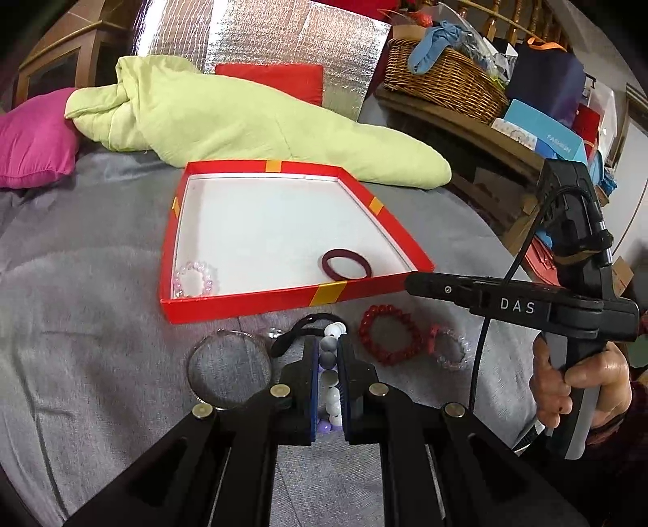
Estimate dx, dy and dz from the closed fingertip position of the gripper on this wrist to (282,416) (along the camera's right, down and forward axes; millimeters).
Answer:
(-13, 10, -59)

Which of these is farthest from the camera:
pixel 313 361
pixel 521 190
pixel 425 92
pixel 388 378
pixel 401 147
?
pixel 521 190

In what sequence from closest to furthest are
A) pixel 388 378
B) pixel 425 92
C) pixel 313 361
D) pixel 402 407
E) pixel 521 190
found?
pixel 402 407 → pixel 313 361 → pixel 388 378 → pixel 425 92 → pixel 521 190

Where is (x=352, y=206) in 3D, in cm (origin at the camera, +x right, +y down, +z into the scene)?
(4.4, -11.0, 36.9)

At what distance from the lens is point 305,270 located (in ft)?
0.803

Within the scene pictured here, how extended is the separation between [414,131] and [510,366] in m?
1.165

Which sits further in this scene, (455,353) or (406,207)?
(406,207)

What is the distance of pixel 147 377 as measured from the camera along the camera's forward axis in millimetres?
134

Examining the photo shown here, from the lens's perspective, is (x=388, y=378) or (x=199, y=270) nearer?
(x=388, y=378)

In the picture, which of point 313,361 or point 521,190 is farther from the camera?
point 521,190

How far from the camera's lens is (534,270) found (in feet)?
2.675

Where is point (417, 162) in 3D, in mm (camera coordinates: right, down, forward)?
(213, -263, 491)

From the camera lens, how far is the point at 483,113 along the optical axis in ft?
1.897

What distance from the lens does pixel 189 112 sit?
0.959 ft

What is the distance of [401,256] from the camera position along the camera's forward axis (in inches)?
11.91

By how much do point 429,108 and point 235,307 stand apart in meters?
0.856

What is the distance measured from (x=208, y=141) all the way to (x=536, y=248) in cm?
139.5

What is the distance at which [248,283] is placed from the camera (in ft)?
0.712

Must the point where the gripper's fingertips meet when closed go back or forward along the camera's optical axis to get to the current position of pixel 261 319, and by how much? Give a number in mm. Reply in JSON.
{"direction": "forward", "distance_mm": 67}

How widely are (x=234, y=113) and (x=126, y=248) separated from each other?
11.10 inches

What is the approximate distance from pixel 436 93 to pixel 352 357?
2.815 feet

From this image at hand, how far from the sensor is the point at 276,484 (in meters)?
0.115

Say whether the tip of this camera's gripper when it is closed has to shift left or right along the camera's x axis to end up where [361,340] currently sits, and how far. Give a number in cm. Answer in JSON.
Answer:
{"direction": "right", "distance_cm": 3.2}

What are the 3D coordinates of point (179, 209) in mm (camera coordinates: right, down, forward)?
(-172, -83, 253)

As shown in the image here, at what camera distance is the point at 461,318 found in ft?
0.845

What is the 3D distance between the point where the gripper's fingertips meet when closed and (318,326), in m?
0.073
